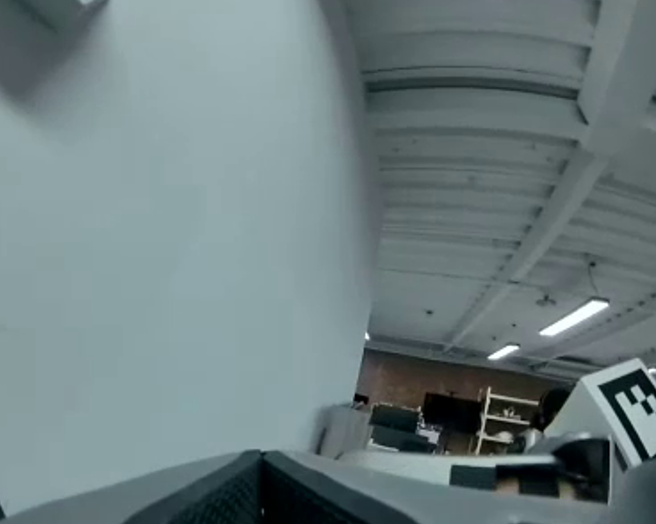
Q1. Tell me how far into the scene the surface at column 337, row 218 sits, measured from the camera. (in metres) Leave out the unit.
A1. 0.97

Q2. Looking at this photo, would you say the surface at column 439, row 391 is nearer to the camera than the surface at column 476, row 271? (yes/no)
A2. No

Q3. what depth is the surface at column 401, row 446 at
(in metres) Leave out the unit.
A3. 3.02

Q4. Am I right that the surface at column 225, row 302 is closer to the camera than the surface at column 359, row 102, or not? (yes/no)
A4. Yes

